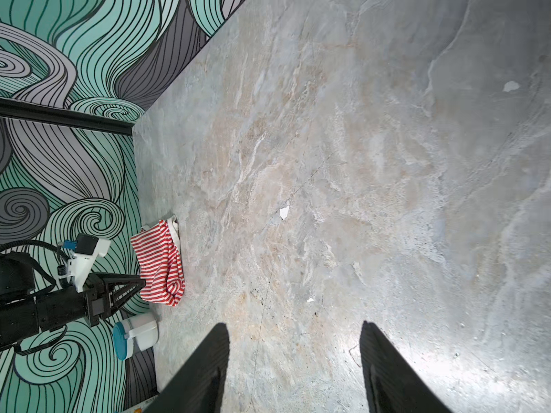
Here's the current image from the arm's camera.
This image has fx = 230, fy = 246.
### Which is nearest the camera out of point [184, 369] and point [333, 188]? Format: JSON
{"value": "point [184, 369]"}

### What's the range from the camera to point [206, 164] in mm? Format: JSON
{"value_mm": 452}

### how far away is point [505, 214] from the camera in this shot
[mm] Format: JSON
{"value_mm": 164}

